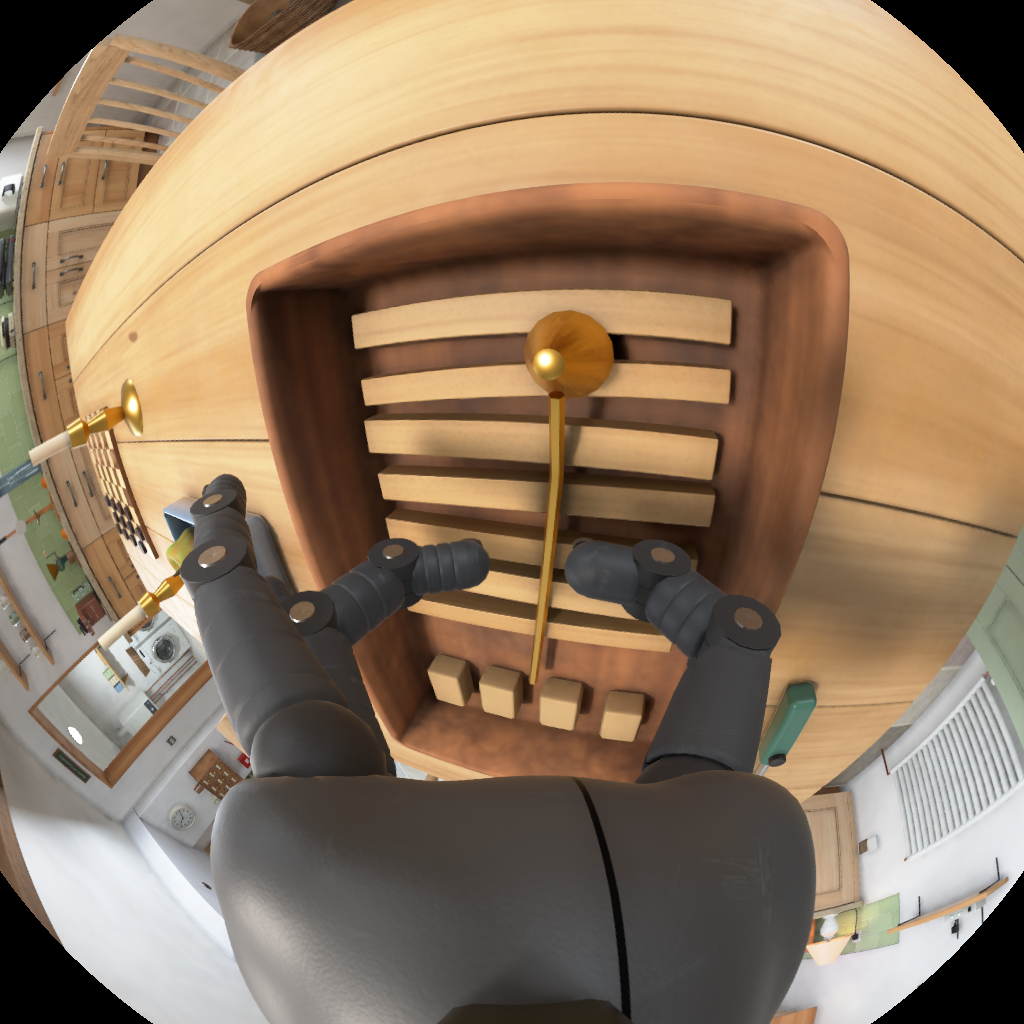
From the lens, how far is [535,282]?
0.14m

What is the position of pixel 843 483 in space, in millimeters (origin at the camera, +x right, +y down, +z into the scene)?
(167, -14, 138)

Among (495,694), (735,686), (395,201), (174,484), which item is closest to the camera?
(735,686)

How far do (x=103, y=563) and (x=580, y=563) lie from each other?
2.56 metres

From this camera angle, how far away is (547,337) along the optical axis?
0.371 feet

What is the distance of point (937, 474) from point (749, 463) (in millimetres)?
134

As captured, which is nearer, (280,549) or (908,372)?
(908,372)

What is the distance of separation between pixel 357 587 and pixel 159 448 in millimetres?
491

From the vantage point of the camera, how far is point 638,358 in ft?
0.47

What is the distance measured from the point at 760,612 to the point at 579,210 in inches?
4.66

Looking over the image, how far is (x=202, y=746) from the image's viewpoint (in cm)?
207.2

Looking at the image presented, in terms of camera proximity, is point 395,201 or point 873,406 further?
point 395,201

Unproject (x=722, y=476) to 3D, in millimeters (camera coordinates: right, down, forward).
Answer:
(96, -16, 153)

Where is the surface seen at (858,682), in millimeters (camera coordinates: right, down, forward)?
(268, 132, 181)

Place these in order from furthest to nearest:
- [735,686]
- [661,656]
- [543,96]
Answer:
[661,656]
[543,96]
[735,686]

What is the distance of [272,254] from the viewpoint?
0.17 meters

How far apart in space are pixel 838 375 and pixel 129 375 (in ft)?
2.20

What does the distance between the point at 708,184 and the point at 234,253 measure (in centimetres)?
30.5

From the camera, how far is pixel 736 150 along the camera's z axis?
0.09m

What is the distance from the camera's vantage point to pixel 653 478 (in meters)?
0.16

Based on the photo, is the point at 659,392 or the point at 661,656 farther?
the point at 661,656

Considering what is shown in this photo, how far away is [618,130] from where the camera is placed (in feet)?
0.33

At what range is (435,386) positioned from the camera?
0.532ft
